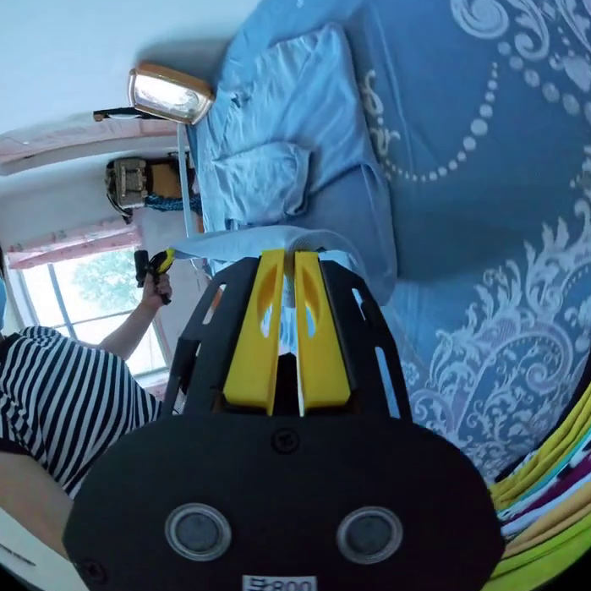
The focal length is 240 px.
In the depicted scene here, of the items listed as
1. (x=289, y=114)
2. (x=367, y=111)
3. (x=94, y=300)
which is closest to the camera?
(x=367, y=111)

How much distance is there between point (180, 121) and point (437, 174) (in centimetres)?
138.5

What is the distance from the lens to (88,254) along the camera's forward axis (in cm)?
277.3

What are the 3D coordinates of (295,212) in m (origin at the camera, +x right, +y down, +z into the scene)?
(0.000, -0.179, 0.498)

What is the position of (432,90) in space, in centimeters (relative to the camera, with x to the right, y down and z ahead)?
(18.3, -25.5, 20.3)

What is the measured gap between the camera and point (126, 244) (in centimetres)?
300.5

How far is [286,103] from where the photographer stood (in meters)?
0.423

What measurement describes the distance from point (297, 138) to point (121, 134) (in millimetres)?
2308

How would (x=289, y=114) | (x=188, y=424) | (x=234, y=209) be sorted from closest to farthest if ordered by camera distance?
(x=188, y=424)
(x=289, y=114)
(x=234, y=209)

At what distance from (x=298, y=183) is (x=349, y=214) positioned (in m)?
0.145

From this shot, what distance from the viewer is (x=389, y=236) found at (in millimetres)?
341

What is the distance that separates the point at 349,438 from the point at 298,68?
1.909 feet

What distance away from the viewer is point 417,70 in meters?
0.202

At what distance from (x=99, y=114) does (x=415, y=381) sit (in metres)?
1.981

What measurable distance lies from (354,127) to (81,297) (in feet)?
14.846

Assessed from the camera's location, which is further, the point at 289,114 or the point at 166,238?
the point at 166,238

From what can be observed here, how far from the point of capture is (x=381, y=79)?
0.823 ft

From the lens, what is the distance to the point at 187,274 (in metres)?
3.737

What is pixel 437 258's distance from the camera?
0.294m

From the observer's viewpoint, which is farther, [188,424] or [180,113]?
[180,113]

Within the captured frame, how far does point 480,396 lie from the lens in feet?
0.920

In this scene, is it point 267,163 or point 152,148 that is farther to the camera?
point 152,148

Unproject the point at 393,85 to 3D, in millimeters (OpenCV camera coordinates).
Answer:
(148, -296, 242)
